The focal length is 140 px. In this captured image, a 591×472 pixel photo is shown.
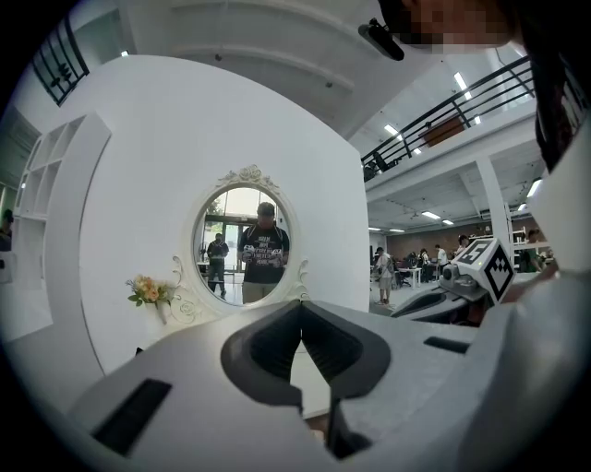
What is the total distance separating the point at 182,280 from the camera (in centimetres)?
47.9

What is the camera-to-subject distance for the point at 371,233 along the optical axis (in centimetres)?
499.3

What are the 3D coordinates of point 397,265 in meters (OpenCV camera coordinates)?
(4.060, 1.270, 4.935)

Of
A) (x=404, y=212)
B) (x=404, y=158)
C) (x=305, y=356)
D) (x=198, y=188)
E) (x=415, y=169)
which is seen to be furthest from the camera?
(x=404, y=212)

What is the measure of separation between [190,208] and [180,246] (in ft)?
0.56

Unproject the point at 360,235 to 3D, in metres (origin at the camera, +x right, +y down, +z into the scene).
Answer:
(0.431, 0.010, 0.915)

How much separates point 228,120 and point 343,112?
508.7 centimetres

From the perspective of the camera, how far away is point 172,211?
0.49 metres

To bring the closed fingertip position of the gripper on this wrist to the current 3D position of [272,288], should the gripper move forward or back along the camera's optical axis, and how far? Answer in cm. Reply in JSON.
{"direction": "forward", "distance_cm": 55.3}

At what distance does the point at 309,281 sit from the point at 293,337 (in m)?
0.64

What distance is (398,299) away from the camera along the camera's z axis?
351.1 centimetres

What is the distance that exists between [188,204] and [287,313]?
0.67m

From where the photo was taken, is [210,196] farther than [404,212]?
No

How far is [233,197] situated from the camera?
2.069 ft

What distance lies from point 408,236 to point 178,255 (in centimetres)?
706.3

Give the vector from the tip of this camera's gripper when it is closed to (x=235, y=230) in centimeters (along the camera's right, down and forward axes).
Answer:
(-30.6, -6.9, 52.4)

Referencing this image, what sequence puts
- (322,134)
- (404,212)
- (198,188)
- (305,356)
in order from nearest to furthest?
(305,356)
(198,188)
(322,134)
(404,212)

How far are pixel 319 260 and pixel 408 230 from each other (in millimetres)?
6402

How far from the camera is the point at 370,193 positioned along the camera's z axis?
11.238ft

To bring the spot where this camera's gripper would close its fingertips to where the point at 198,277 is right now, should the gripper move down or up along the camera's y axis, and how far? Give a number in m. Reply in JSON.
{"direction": "down", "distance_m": 0.135}

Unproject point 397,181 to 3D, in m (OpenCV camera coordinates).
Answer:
(2.228, -1.195, 2.634)

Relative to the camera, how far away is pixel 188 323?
46.1 centimetres

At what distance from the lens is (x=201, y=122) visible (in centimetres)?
56.5

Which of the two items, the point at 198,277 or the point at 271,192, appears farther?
the point at 271,192

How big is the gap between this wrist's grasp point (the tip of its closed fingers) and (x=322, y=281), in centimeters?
67.2

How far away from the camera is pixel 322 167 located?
0.85 meters

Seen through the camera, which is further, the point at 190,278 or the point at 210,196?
the point at 210,196
